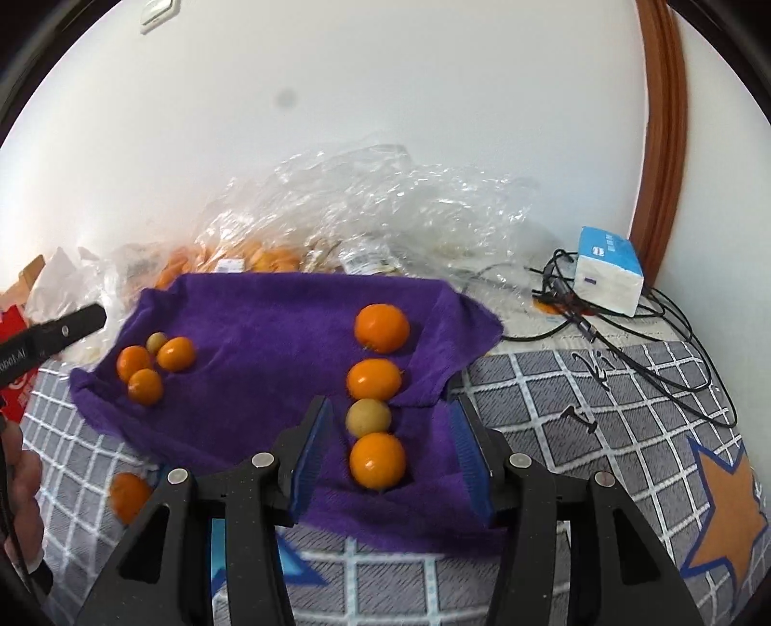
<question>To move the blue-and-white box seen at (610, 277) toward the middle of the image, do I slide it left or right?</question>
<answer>left</answer>
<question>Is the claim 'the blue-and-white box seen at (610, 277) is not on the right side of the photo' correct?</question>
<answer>no</answer>
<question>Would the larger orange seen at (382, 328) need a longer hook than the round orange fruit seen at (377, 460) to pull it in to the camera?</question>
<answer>yes</answer>
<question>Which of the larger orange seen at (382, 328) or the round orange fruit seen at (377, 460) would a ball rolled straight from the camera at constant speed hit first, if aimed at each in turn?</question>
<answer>the round orange fruit</answer>
